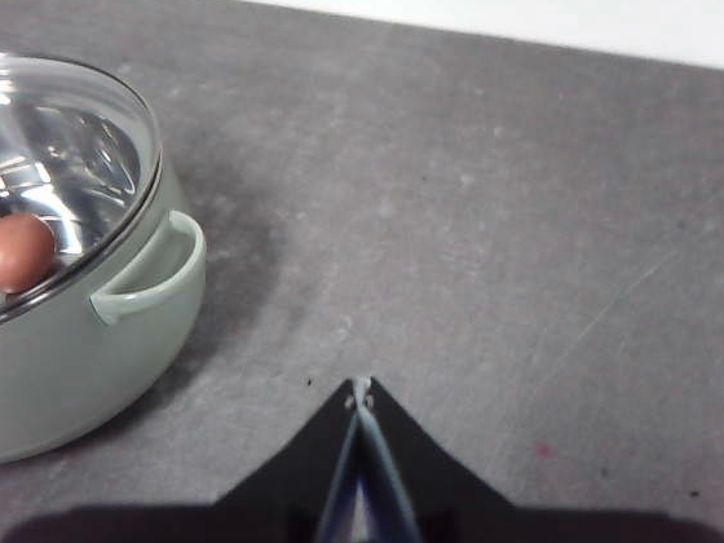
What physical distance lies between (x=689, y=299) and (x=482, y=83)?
0.325 metres

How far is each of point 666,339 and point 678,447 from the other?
0.280 ft

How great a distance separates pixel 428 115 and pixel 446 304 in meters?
0.246

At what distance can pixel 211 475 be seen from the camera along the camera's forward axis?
1.175 feet

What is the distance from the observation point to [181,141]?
1.893ft

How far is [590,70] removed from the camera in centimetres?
66.5

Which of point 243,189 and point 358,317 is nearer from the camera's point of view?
point 358,317

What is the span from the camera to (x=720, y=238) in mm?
490

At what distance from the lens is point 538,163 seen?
556 mm

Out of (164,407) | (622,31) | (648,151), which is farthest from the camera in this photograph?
(622,31)

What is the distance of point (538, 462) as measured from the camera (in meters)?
0.364

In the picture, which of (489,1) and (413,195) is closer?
(413,195)

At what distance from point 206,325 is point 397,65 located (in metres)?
0.398

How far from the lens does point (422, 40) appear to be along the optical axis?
0.710 metres

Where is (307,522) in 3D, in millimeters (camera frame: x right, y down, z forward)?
(-6, 30, 69)

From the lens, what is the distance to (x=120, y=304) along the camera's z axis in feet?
0.965

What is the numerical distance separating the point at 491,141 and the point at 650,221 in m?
0.165

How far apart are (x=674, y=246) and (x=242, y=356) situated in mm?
359

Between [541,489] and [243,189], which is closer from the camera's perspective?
[541,489]

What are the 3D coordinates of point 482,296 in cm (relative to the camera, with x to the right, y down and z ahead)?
(9.3, 2.0, 45.0)

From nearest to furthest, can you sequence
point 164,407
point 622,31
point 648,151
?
point 164,407, point 648,151, point 622,31

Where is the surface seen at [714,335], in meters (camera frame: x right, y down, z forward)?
(0.256, 0.047, 0.426)

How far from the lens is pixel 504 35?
71.6 cm
